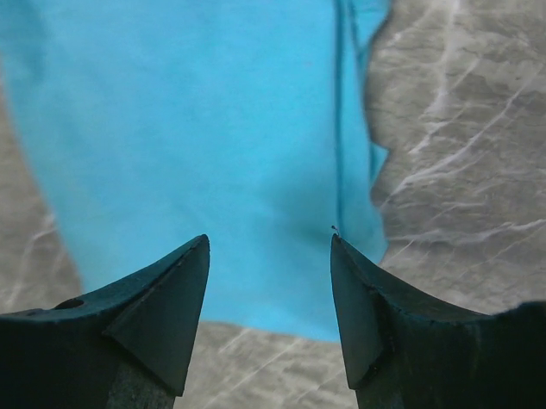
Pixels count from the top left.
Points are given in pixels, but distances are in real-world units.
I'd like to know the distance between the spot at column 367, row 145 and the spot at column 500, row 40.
7.2cm
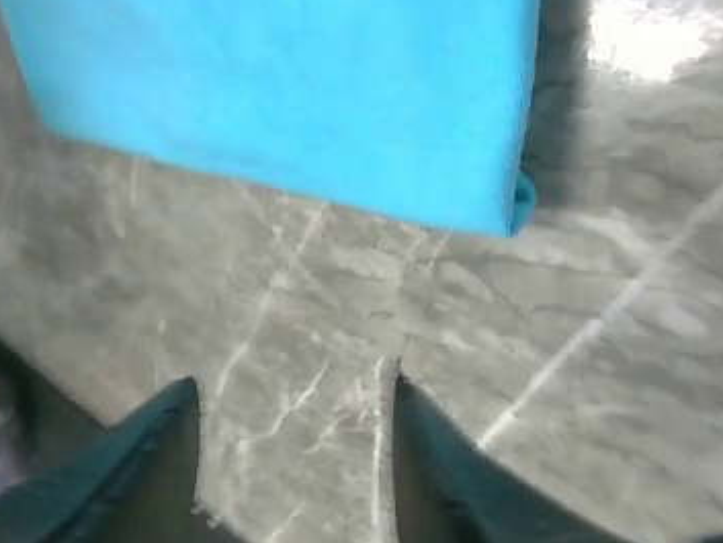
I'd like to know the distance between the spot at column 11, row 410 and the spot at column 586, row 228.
40.2cm
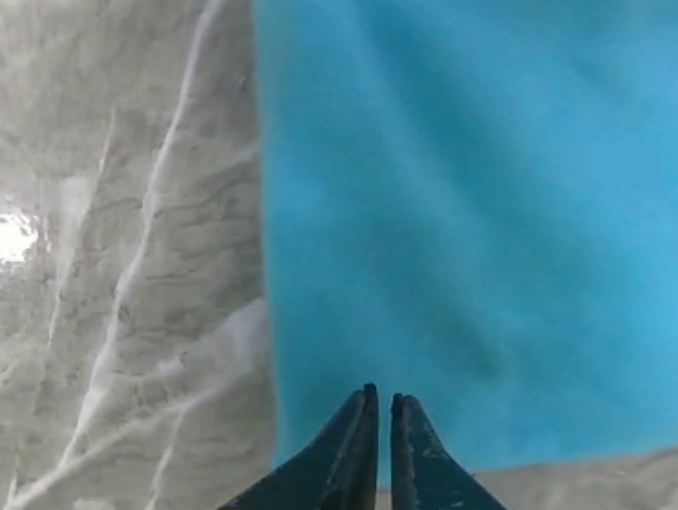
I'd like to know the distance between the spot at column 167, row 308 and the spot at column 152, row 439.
3.3cm
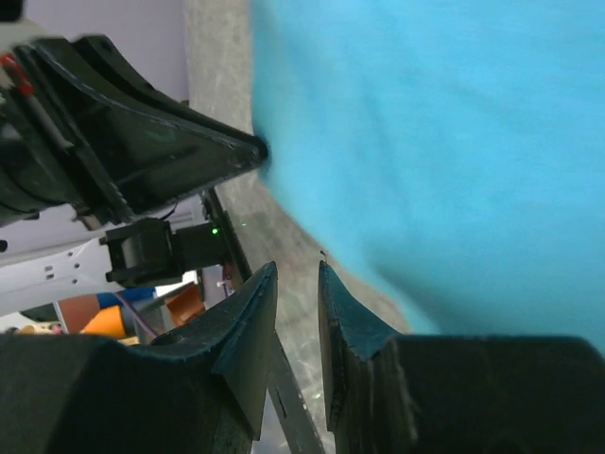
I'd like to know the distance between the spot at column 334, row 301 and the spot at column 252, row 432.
4.6cm
